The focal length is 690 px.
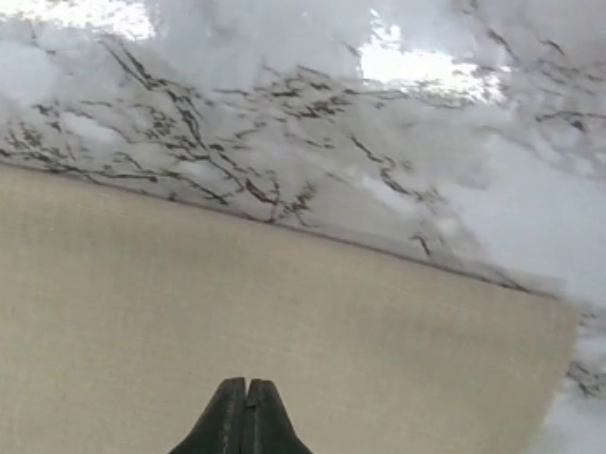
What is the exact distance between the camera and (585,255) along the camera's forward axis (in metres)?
0.223

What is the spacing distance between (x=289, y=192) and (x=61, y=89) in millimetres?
77

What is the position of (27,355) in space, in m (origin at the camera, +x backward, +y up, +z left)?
(-0.232, -0.045, 0.096)

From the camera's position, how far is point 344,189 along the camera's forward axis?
8.65 inches

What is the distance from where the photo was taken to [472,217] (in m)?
0.221

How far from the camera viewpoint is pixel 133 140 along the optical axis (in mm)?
217

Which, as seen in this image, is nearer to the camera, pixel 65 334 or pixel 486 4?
pixel 486 4

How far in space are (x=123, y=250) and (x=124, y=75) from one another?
55mm

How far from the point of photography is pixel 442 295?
0.741 feet

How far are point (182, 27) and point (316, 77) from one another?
0.043 m

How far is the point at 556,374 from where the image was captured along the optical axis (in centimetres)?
23.1

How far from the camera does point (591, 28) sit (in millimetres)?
209

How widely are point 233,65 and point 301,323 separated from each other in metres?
0.085

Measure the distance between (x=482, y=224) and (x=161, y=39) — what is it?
0.114 meters

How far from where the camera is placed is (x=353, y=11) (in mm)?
209

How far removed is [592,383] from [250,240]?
0.126 m

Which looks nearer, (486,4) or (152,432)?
(486,4)

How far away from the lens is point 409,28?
210 millimetres

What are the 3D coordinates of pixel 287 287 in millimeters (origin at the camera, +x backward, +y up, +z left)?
(-226, -20, 5)

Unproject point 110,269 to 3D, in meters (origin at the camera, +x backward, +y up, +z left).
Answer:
(-0.225, -0.014, 0.064)
